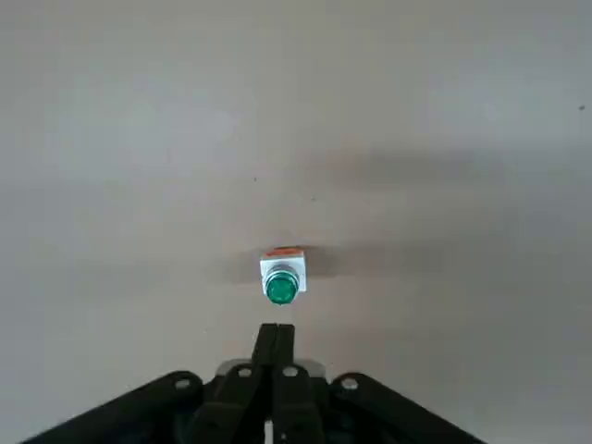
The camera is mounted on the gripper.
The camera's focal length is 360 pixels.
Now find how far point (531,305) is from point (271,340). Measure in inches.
12.9

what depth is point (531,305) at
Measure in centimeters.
35.2

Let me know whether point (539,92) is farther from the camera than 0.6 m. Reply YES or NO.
NO.

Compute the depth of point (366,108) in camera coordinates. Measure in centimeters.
31.4

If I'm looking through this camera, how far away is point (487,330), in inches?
14.1

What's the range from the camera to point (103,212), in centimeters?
33.3

